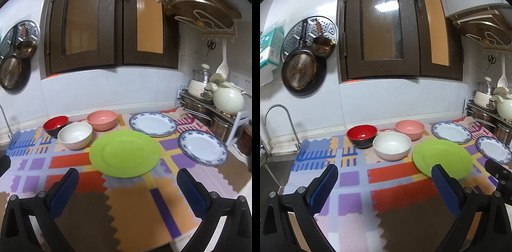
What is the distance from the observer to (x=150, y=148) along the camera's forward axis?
0.375m

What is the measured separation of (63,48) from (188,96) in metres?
0.679

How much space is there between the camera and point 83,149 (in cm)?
39.3

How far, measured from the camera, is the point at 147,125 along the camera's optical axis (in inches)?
20.59

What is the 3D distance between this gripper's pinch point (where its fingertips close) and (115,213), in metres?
0.161

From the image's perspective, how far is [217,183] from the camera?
0.241 metres

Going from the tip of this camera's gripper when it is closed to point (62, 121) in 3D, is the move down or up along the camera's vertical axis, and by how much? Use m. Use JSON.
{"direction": "up", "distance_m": 0.069}

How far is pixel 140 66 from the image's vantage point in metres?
0.576

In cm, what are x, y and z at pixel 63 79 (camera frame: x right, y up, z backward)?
(-28.4, 21.4, -46.2)

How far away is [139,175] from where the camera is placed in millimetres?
294

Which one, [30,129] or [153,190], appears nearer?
[153,190]

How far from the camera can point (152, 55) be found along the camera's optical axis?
57.2 centimetres

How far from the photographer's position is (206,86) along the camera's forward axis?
42.1 cm

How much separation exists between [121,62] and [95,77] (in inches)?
6.52

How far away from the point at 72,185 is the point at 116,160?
25.9cm

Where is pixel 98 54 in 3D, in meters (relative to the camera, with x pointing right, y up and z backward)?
(-0.119, 0.308, -0.435)

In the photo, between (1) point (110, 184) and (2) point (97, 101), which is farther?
(2) point (97, 101)

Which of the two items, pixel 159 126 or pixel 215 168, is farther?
pixel 159 126

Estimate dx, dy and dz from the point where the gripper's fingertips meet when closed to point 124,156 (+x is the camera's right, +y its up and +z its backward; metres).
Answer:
(-0.007, -0.048, -0.230)

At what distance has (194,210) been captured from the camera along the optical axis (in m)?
0.059

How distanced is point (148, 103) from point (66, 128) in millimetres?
435

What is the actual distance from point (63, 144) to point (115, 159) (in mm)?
173

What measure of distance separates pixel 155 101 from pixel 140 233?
61.0 cm

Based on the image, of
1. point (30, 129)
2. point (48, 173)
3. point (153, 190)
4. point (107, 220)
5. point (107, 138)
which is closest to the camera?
point (107, 220)

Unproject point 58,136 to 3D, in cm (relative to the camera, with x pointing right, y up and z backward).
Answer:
(-23.1, -3.5, -36.3)

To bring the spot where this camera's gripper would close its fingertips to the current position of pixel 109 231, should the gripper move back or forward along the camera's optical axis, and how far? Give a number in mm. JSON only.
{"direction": "forward", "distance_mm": 37}

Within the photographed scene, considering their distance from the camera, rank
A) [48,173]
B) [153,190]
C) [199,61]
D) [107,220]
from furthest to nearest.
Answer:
[199,61] → [48,173] → [153,190] → [107,220]
